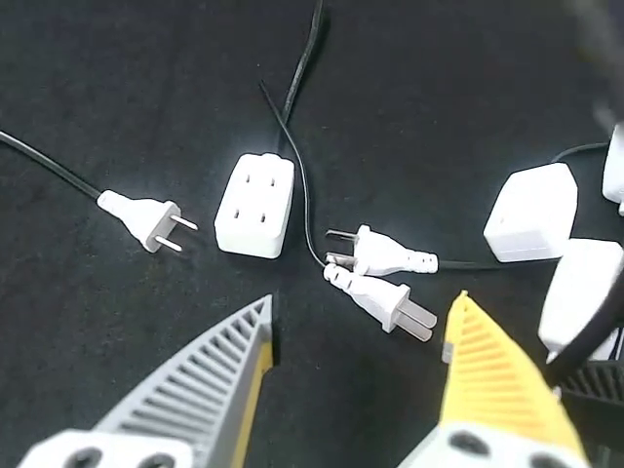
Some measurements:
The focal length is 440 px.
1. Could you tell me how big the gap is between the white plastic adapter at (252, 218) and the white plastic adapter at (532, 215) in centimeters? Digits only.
8.8
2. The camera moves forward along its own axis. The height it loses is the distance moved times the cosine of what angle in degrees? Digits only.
27
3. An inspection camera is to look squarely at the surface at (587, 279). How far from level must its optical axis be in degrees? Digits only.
65
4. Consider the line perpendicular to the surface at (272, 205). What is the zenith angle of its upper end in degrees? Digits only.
6
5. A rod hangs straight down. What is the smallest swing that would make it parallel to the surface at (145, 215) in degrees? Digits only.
78
